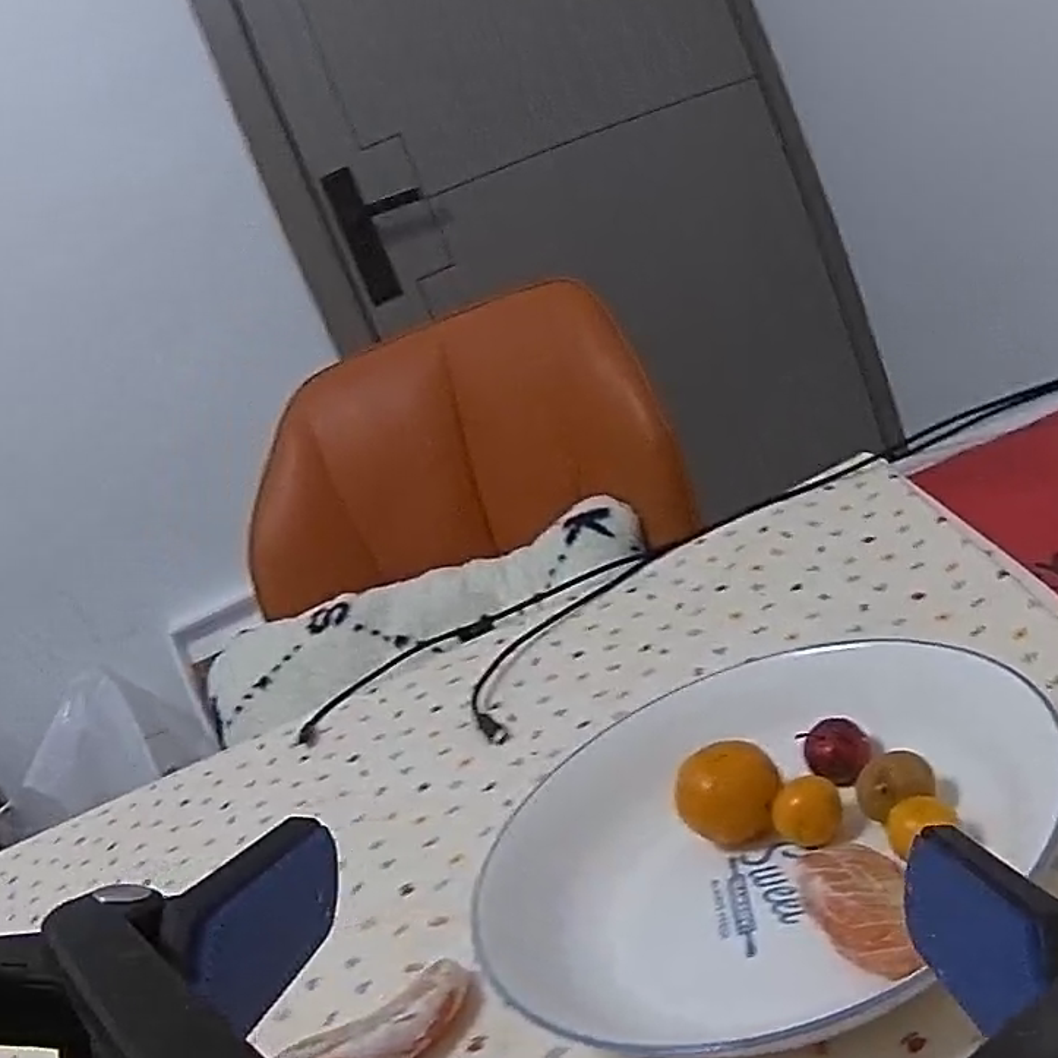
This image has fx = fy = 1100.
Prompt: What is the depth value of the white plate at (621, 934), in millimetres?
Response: 377 mm from the camera.

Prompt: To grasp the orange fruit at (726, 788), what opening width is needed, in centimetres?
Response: It measures about 3.6 cm.

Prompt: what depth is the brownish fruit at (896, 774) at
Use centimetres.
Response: About 36.1 cm from the camera.

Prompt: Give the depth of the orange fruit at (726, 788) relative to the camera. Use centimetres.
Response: Maybe 38.6 cm.

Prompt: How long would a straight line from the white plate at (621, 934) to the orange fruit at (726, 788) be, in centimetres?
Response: They're about 6.5 cm apart.

